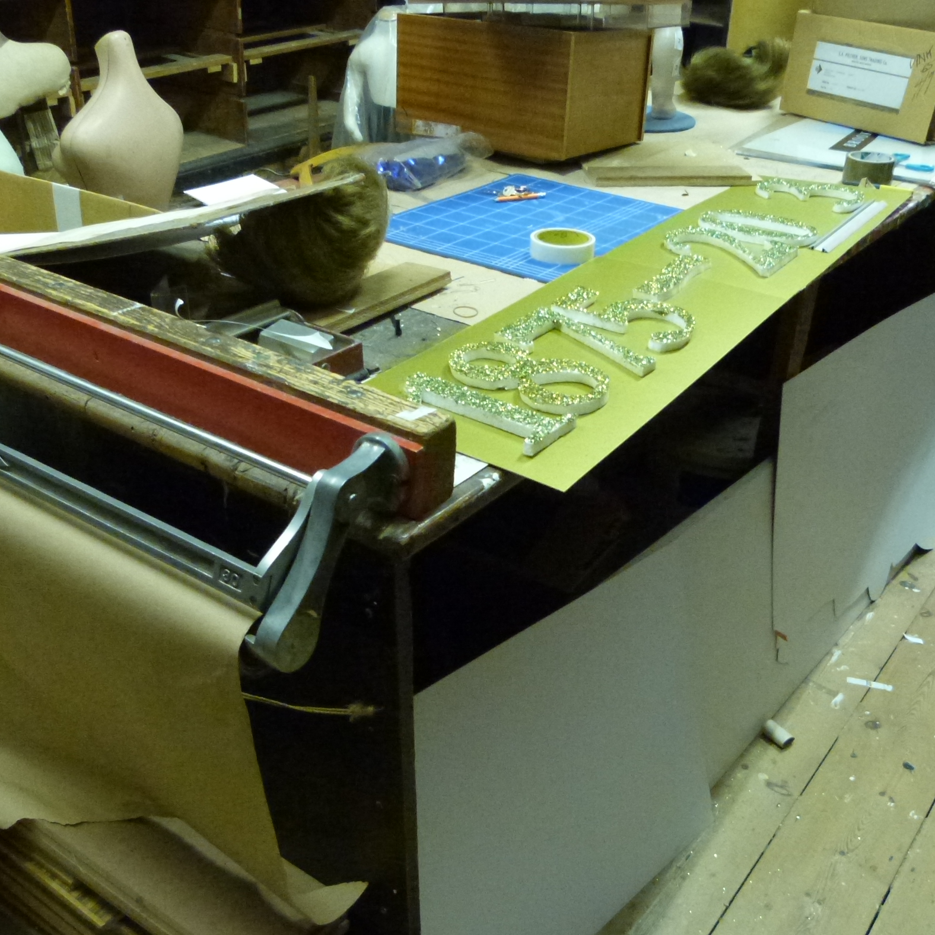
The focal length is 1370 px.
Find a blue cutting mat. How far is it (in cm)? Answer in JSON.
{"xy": [517, 220], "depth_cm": 272.2}
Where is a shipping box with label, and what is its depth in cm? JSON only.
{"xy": [906, 79], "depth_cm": 328.2}
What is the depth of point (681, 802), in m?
2.712
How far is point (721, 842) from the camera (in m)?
2.793
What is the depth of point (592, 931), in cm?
254.8
